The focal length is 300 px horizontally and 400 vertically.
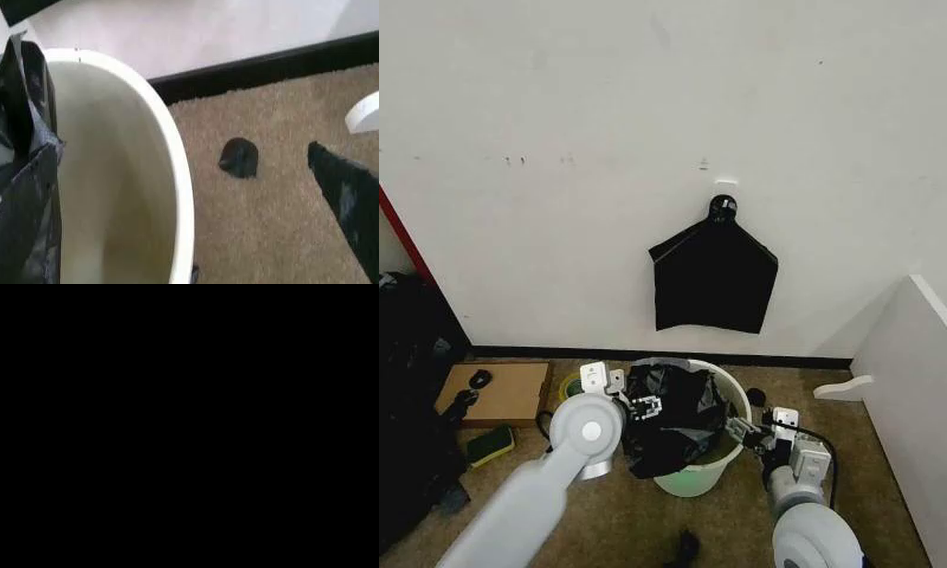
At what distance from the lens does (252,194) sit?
493mm

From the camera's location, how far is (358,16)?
21.32 inches

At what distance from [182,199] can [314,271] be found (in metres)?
0.322

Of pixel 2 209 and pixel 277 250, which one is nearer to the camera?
pixel 2 209

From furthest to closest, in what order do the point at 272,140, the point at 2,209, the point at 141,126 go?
the point at 272,140 → the point at 141,126 → the point at 2,209

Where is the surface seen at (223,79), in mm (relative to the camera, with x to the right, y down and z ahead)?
(60, -86, 567)

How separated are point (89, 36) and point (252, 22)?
268 millimetres

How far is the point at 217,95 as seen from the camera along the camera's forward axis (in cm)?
58.4

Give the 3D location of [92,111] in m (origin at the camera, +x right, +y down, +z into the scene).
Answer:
(-0.093, -0.022, 0.276)

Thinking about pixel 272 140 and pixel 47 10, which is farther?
pixel 272 140

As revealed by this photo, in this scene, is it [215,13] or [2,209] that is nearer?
[2,209]

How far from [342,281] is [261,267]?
0.336ft

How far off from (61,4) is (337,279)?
48.9 centimetres

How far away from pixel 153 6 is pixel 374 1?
0.361 m

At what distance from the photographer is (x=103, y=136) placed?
287mm

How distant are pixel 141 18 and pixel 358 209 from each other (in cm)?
42.1

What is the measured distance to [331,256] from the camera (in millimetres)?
440

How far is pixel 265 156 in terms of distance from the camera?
1.712 ft

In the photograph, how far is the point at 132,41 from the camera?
0.493 meters

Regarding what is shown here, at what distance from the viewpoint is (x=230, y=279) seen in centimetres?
43.4

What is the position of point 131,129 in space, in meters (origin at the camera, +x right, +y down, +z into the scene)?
(-0.052, -0.008, 0.262)

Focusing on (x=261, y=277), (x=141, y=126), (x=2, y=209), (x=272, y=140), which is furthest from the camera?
(x=272, y=140)

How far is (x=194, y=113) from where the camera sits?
56.9 cm
